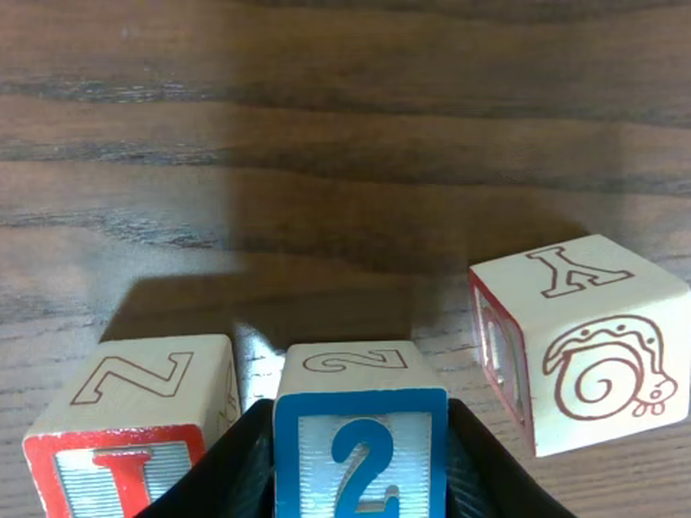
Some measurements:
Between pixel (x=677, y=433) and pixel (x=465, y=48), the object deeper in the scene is pixel (x=677, y=433).
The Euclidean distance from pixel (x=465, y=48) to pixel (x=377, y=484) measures 8.1cm.
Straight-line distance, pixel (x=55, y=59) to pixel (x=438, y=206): 7.7cm.
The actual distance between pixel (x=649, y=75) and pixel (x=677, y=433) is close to 9.7cm.
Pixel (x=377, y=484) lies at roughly 8.1cm from the camera.
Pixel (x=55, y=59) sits 8.4cm from the camera.
